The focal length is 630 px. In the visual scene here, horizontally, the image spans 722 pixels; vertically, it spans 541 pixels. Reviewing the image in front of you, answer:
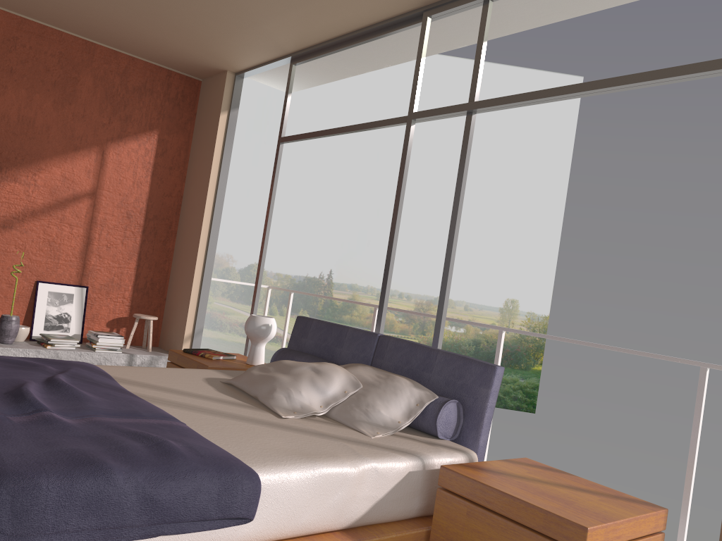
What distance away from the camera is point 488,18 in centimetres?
387

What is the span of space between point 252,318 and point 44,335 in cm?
248

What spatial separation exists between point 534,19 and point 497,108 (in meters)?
0.94

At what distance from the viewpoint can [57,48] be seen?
19.0 feet

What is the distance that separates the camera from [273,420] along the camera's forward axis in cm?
272

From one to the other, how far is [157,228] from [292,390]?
4.08m

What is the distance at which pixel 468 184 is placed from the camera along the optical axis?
23.3m

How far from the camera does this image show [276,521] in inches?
81.3

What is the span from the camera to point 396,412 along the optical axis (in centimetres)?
287

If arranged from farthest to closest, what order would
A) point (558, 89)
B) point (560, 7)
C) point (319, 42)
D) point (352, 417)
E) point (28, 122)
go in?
point (28, 122), point (319, 42), point (560, 7), point (558, 89), point (352, 417)

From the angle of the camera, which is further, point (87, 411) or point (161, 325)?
point (161, 325)

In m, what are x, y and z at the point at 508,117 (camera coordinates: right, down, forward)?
(5.52, -5.70, 23.35)

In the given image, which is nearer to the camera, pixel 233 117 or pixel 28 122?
pixel 28 122

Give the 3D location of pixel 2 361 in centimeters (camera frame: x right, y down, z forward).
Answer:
(-171, 43, 298)

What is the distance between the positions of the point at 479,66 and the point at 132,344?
449cm

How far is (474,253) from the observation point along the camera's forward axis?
2318cm

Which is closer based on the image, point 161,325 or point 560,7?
point 560,7

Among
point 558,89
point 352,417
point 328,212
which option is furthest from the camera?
point 328,212

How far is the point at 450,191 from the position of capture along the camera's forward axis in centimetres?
2325

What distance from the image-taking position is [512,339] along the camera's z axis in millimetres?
23096

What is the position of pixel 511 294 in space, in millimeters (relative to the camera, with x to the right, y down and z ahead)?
(5573, 875, 23150)

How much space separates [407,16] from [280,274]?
19135mm

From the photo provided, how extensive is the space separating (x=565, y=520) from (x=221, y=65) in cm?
540
